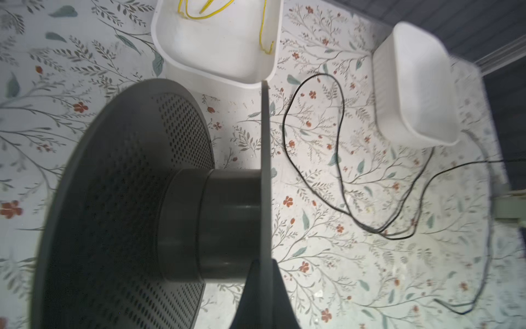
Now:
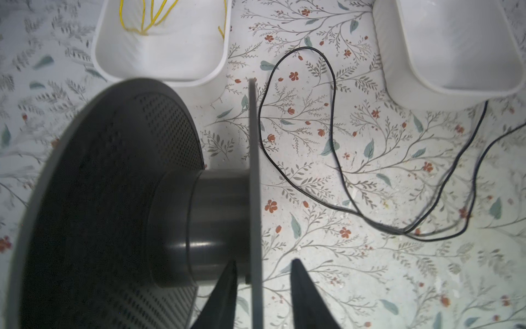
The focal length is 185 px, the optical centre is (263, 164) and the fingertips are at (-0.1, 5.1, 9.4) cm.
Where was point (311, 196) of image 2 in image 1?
[319, 197]
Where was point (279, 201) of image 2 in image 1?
[295, 198]
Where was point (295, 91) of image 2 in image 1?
[313, 108]
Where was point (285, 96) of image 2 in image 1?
[305, 110]
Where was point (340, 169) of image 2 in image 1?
[341, 179]
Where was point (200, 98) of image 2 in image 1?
[235, 96]
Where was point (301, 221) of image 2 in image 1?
[310, 216]
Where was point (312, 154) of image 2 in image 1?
[321, 163]
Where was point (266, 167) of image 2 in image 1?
[287, 168]
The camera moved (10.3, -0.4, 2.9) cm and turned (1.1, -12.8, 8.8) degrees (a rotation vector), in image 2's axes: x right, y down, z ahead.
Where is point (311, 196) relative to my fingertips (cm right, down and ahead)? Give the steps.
In image 1: (319, 197)
Lens distortion: small
Corrected for the turn = (319, 197) rotated by (-1.1, 12.8, -8.8) degrees = (374, 191)
Shift in x = 374 − 311 = 63 px
Pixels from centre = 374 − 263 = 111 px
Depth = (focal length × move right − pixels from centre × move ahead) / shift = (185 × 10.3 − 111 × 2.9) / 63 = (1905.5 − 321.9) / 63 = 1583.6 / 63 = 25.1 cm
Right of the camera ≈ 6.6 cm
Down from the camera ≈ 4.1 cm
From the fingertips = (right, down, depth) − fingertips = (6.6, 4.1, 25.1) − (-0.1, 5.1, 9.4) = (6.7, -1.0, 15.7) cm
Would closing now pinch that exact spot? no
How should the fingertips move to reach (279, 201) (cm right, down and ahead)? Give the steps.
In image 1: (295, 198)
Lens distortion: small
Corrected for the turn = (295, 198) rotated by (-1.1, 12.8, -8.8) degrees = (346, 195)
Shift in x = 346 − 279 = 67 px
Pixels from centre = 346 − 263 = 83 px
Depth = (focal length × move right − pixels from centre × move ahead) / shift = (185 × 10.3 − 83 × 2.9) / 67 = (1905.5 − 240.7) / 67 = 1664.8 / 67 = 24.8 cm
Right of the camera ≈ 2.2 cm
Down from the camera ≈ 4.7 cm
From the fingertips = (right, down, depth) − fingertips = (2.2, 4.7, 24.8) − (-0.1, 5.1, 9.4) = (2.3, -0.4, 15.4) cm
Would closing now pinch that exact spot? no
